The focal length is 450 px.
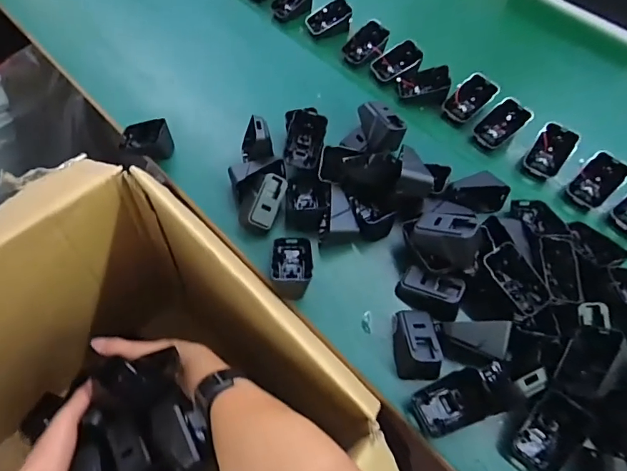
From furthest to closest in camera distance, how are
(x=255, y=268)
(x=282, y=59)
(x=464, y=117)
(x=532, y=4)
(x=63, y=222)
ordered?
(x=532, y=4) → (x=282, y=59) → (x=464, y=117) → (x=255, y=268) → (x=63, y=222)

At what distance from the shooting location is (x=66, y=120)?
3.017 ft

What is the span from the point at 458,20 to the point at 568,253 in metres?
0.661

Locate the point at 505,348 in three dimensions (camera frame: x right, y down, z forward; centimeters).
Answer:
(18.4, 10.9, 47.2)

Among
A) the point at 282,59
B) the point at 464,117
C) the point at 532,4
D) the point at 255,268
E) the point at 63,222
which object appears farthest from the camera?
the point at 532,4

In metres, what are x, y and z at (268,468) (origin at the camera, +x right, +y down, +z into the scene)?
(-0.032, 0.156, 0.315)

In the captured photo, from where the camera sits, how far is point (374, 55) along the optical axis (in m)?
0.668

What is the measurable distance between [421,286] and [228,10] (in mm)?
564

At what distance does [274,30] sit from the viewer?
72.8cm

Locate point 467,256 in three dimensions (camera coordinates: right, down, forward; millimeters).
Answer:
(155, 20, 485)

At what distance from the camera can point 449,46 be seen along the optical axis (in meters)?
1.029

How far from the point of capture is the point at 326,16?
704 mm

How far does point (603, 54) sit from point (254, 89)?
23.56 inches

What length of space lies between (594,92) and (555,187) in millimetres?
405

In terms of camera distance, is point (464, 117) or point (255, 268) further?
point (464, 117)

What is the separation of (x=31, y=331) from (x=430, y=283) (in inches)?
19.32

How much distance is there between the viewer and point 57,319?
0.574 meters

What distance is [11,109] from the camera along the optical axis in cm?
81.6

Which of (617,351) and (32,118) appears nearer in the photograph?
(617,351)

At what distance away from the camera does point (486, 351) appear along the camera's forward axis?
0.469m

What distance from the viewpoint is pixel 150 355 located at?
0.478m

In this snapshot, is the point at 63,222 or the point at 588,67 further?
the point at 588,67

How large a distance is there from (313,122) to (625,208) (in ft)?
1.312
